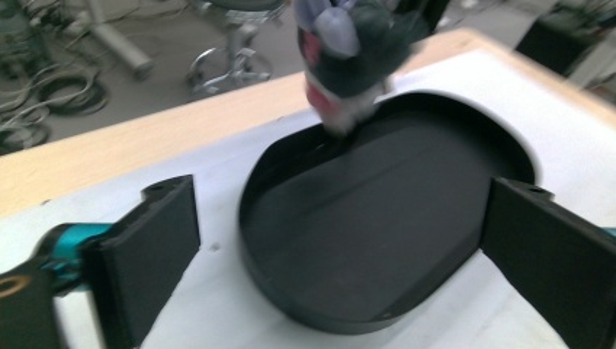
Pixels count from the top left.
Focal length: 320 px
dist the tray located at 349,246 to the spot at pixel 170,19	177.9 cm
the spot at pixel 170,19 behind the spot at pixel 500,198 (depth)	152.1 cm
lens-to-spot at pixel 250,69 distance	133.2 cm
camera-nearest of the tray located at 349,246 and the spot at pixel 483,22	the tray located at 349,246
the spot at pixel 448,325 distance from lens	20.8 cm
